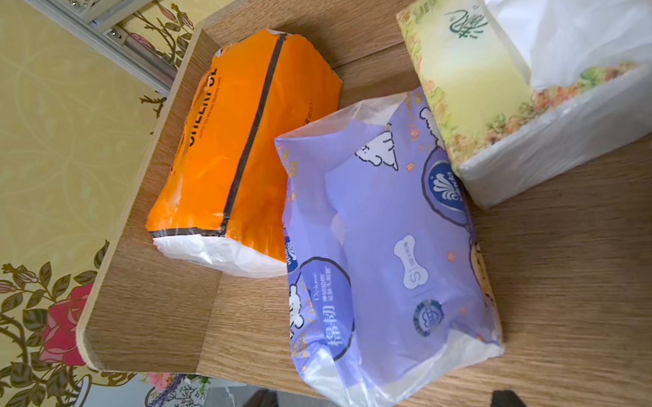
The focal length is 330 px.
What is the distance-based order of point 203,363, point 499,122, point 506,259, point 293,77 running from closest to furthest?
point 499,122, point 506,259, point 293,77, point 203,363

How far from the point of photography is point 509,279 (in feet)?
0.512

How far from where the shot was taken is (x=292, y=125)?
0.728 feet

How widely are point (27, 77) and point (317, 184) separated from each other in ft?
2.002

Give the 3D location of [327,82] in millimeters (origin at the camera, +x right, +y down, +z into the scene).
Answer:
(4, -83, 250)

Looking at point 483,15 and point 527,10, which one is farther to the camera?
point 483,15

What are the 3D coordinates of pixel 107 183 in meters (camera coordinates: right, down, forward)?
(-0.375, -0.031, 0.654)

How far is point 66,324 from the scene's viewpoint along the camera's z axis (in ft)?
1.974

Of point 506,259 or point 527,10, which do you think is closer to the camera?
point 527,10

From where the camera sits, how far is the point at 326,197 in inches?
6.78

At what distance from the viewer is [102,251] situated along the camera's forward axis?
2.111ft

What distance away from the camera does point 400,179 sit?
15.8 centimetres

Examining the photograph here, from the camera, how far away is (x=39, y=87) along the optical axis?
589 mm

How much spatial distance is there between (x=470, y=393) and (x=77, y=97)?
713 millimetres

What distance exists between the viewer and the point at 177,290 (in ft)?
0.874

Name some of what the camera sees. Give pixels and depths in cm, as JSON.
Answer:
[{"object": "pale yellow pack", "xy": [473, 73], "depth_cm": 14.9}, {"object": "orange pack", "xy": [247, 149], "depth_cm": 20.5}]

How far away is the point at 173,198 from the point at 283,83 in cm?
9.5
